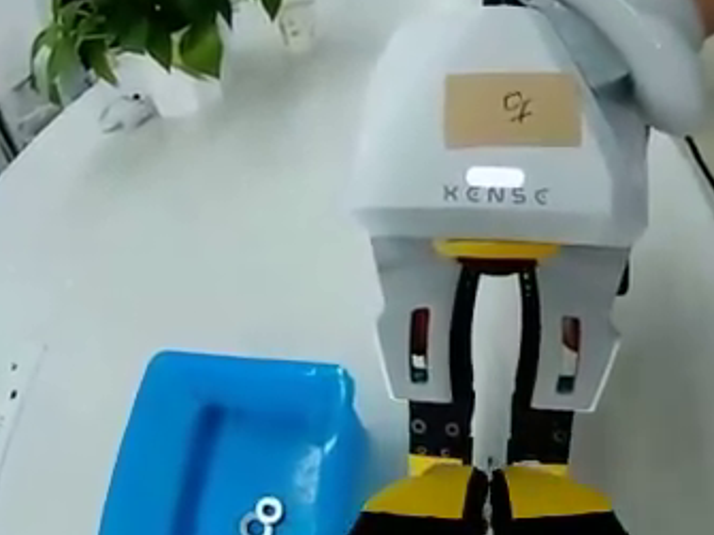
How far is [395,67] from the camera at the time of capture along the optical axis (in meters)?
0.088

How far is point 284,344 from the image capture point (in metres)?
0.287

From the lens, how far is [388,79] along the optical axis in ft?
0.289

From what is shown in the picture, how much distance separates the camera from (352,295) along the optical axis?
0.992 ft

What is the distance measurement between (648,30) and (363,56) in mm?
616

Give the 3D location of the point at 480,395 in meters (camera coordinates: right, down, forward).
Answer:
(0.065, 0.071, 0.232)

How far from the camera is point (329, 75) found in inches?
22.99

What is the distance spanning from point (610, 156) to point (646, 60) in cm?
2.2

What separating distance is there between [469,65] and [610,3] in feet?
0.103

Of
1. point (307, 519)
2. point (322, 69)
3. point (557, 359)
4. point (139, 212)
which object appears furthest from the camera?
point (322, 69)

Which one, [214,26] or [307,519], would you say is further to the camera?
[214,26]

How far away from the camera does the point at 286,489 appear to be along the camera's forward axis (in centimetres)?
21.7

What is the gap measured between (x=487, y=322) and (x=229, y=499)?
0.186 meters

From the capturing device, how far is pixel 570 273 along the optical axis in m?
0.129

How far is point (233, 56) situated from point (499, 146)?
83.1 centimetres

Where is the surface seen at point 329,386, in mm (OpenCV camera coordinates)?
(-15, 56, 207)

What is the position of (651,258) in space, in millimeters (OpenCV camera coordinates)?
(201, -6, 262)

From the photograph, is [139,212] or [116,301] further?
[139,212]

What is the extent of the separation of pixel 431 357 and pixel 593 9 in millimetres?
117

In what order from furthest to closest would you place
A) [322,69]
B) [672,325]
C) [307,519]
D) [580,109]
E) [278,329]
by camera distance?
1. [322,69]
2. [278,329]
3. [672,325]
4. [307,519]
5. [580,109]

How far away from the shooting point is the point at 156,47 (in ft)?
1.446

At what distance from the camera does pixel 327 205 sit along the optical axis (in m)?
0.377

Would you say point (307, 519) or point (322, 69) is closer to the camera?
point (307, 519)
